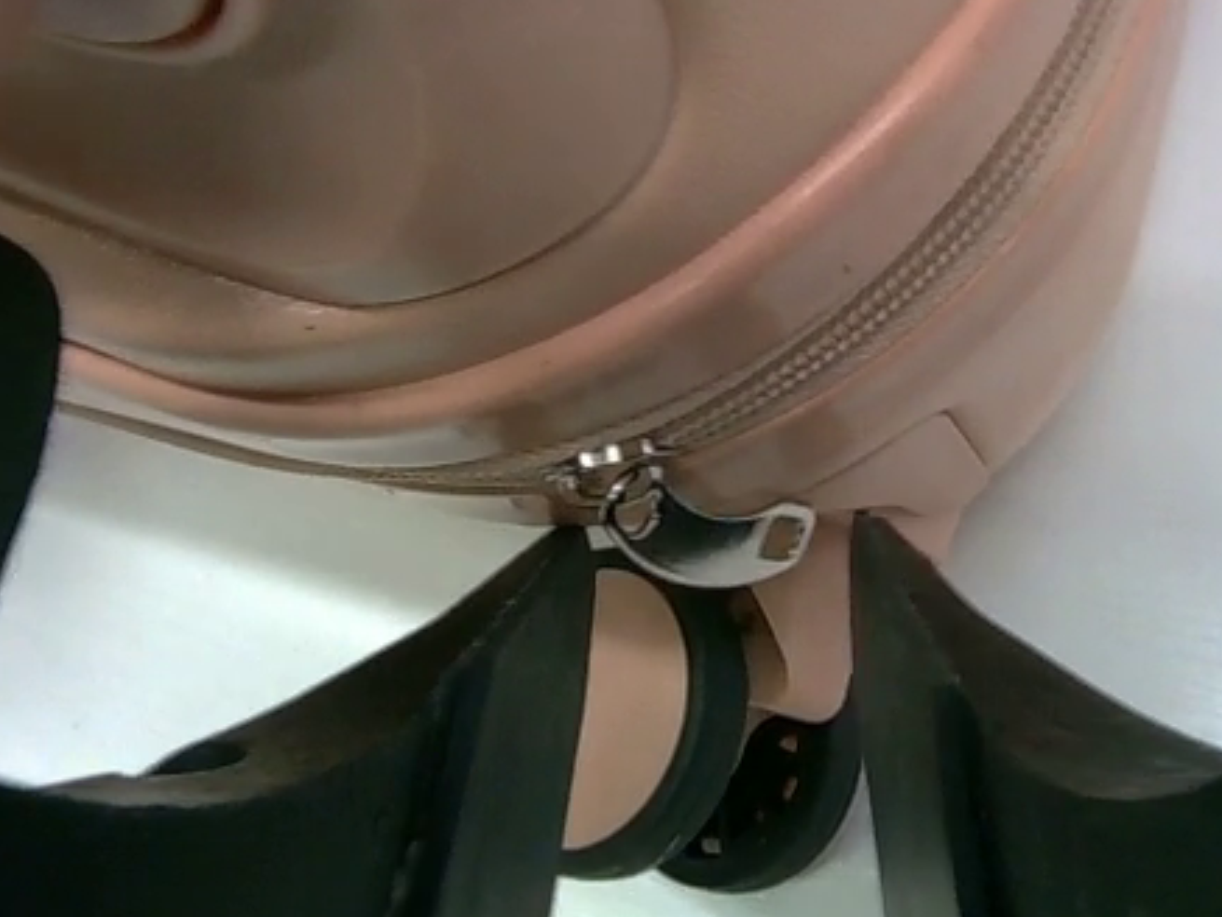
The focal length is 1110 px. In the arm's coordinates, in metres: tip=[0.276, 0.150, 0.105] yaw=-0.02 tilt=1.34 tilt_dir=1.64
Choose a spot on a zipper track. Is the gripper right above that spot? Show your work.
Zipper track: at (991, 199)
Where the gripper would land: (719, 545)
Error right in the image: about 0.047 m
Error up in the image: about 0.013 m
Image right, in the arm's axes = (cos(yaw), sin(yaw)) = (cos(-0.02), sin(-0.02)) = (1.000, -0.020)
Image up, in the arm's axes = (-sin(yaw), cos(yaw)) = (0.020, 1.000)
Move = error right * image right + error up * image up = 0.047 * (1.000, -0.020) + 0.013 * (0.020, 1.000) = (0.047, 0.012) m
Target = tip + move = (0.276, 0.150) + (0.047, 0.012) = (0.323, 0.162) m
Length of the move = sqrt(0.047^2 + 0.012^2) = 0.049 m
Lined up (within 0.02 m)? 0.049 >= 0.02, so no
